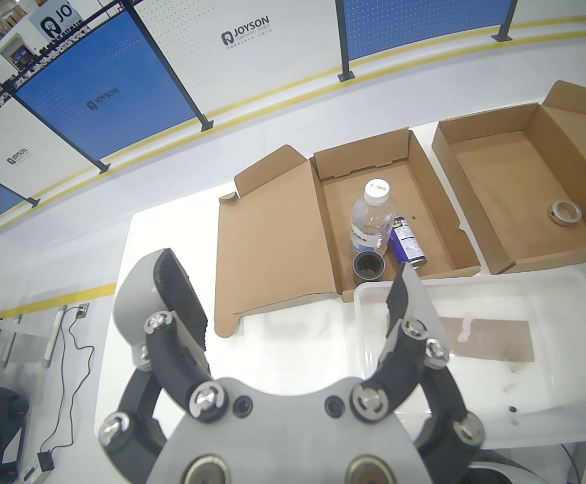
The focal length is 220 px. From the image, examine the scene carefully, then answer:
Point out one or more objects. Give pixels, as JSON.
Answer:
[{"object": "water bottle", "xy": [373, 219]}]

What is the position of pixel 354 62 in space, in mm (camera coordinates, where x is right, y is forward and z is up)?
(613, 1987, 1800)

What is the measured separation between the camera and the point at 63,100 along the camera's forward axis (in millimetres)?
1919

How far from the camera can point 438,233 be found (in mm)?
408

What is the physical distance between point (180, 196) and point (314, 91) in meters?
1.602

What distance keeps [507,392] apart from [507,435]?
2.35 inches

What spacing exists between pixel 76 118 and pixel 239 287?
305.3cm

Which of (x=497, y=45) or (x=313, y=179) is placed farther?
(x=497, y=45)

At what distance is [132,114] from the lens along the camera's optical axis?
216.1 centimetres

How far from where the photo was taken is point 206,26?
1.620 meters

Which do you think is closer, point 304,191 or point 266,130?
point 304,191

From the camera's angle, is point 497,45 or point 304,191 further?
point 497,45

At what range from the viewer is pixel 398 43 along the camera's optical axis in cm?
184.2

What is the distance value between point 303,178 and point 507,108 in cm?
43.8

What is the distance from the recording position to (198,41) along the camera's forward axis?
5.593 feet

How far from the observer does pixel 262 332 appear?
426 mm

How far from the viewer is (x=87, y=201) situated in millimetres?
2416

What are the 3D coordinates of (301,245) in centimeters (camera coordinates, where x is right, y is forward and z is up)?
(2.4, 41.7, 1.3)
